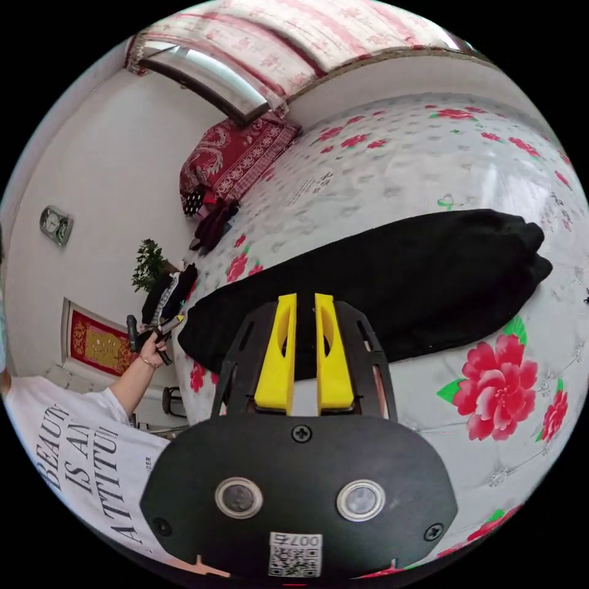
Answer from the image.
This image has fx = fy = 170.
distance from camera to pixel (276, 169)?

108.6 cm.

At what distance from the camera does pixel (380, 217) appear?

34.2 cm.

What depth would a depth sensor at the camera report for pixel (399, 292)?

24.5 cm.

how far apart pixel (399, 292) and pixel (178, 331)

105.0 cm.

